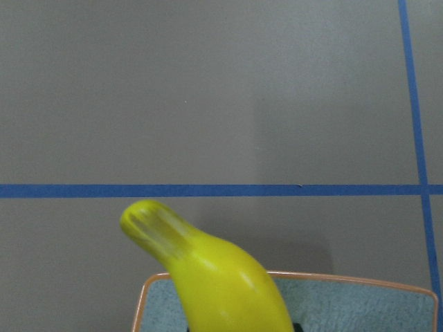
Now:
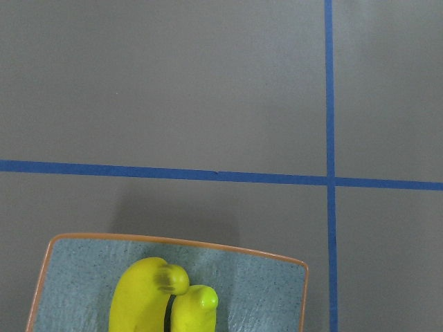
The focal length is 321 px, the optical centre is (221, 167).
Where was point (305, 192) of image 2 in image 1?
[398, 204]
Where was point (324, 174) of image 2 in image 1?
[417, 182]
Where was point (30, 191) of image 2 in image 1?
[97, 220]
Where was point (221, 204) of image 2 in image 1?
[309, 223]
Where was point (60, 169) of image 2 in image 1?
[128, 192]
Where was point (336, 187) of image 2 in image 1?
[431, 196]
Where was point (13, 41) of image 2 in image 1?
[68, 48]
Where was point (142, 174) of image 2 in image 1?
[219, 193]
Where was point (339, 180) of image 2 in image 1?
[433, 187]
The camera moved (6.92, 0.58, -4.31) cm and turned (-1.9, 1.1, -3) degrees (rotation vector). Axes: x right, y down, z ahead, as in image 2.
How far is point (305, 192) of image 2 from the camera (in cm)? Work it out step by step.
Match in image 1: (398, 204)
Lens distortion: small
With the camera's turn undone = (398, 204) rotated by (1.9, -1.1, 3) degrees = (388, 202)
Parallax in x = 388 - 305 = 83 px
Pixels from centre = 388 - 221 = 167 px
Depth = (focal length × move right - pixels from centre × move ahead) / parallax = (321 × 6.92 - 167 × (-4.31)) / 83 = (2221.32 - (-719.77)) / 83 = 2941.09 / 83 = 35.4 cm
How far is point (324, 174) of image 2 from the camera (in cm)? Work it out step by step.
Match in image 1: (417, 182)
Lens distortion: small
With the camera's turn undone = (417, 182) rotated by (1.9, -1.1, 3) degrees = (408, 181)
Parallax in x = 408 - 324 = 84 px
Pixels from centre = 408 - 221 = 187 px
Depth = (focal length × move right - pixels from centre × move ahead) / parallax = (321 × 6.92 - 187 × (-4.31)) / 84 = (2221.32 - (-805.97)) / 84 = 3027.29 / 84 = 36.0 cm
